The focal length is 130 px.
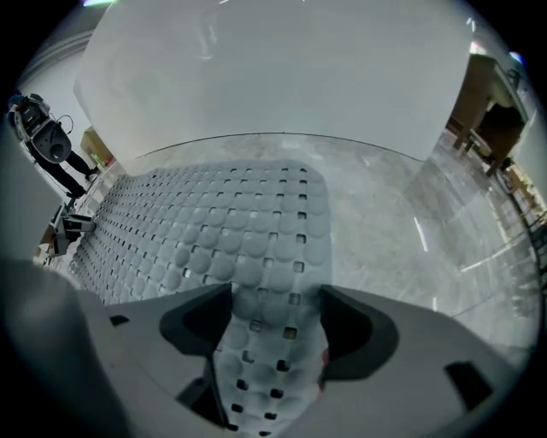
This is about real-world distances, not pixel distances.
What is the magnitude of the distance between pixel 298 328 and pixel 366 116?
369mm

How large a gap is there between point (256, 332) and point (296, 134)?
0.35m

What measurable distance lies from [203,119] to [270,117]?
18.4 centimetres

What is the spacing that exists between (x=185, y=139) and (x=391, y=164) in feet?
1.79

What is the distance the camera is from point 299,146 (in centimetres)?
23.2

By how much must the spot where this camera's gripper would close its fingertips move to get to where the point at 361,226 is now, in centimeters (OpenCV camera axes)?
(10.1, -4.8, 1.9)

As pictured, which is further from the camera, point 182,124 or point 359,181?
point 182,124

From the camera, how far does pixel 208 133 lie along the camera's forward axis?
11.71 inches

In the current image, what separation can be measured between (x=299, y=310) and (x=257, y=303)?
0.03 meters

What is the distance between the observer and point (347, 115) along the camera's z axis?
0.21 meters

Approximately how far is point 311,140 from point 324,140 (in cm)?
2.9

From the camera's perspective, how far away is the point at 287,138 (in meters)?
0.26

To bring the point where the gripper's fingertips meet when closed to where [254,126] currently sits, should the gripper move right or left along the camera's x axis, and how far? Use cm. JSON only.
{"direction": "left", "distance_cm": 4.3}

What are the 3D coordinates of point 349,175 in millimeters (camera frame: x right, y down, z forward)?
(115, -71, 177)

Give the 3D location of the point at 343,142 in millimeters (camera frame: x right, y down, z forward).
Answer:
(148, -173, 237)

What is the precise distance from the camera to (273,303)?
0.09 m

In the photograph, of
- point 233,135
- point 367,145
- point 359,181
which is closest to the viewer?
point 359,181

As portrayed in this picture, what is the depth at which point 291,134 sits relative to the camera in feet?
0.87

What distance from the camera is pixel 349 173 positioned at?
0.18 metres

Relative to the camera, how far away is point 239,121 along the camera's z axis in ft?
0.87

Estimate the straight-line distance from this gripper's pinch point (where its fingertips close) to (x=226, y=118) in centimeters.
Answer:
36.4

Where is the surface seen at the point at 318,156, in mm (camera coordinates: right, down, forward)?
(77, -115, 209)

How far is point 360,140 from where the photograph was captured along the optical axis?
0.24 m

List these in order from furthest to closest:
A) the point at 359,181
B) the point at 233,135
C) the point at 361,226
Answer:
the point at 233,135 → the point at 359,181 → the point at 361,226

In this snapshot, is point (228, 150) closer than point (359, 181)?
No
